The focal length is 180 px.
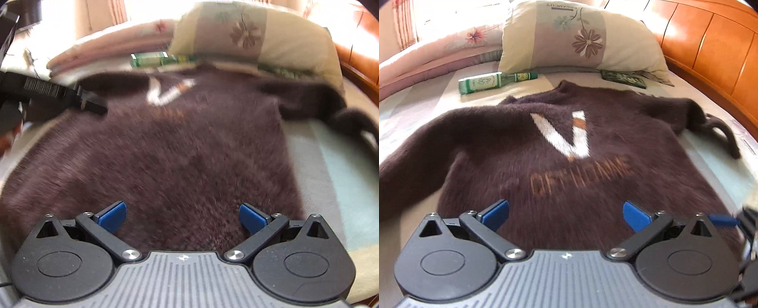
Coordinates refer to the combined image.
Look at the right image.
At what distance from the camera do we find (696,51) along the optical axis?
1.852 feet

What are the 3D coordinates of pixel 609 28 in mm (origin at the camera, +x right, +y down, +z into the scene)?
(148, -447, 472)

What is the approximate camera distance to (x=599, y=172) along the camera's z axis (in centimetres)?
24.6

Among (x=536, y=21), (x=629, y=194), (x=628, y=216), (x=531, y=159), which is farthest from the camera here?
(x=536, y=21)

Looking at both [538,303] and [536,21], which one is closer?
[538,303]

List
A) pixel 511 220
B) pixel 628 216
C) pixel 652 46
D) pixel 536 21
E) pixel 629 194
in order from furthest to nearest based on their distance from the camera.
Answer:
pixel 652 46
pixel 536 21
pixel 629 194
pixel 511 220
pixel 628 216

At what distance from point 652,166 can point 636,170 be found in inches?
1.28

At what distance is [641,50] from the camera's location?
0.51 m

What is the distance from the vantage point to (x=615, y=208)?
210 mm

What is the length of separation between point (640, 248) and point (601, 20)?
2.165 ft

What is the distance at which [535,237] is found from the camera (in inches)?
7.07

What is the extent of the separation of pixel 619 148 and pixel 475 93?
0.40 m

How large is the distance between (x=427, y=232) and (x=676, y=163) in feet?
1.11

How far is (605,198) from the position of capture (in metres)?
0.22

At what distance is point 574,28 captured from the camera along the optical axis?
0.45 metres

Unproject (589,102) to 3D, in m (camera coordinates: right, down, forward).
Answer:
(0.050, -0.127, 0.376)

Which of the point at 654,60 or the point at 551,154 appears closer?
the point at 551,154

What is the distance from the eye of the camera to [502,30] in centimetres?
52.3

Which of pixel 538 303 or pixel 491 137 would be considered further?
pixel 491 137

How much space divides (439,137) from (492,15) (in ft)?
2.23

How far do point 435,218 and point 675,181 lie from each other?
29.6 centimetres

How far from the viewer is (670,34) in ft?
2.20

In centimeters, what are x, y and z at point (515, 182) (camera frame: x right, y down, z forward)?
(-6.7, 3.0, 22.8)
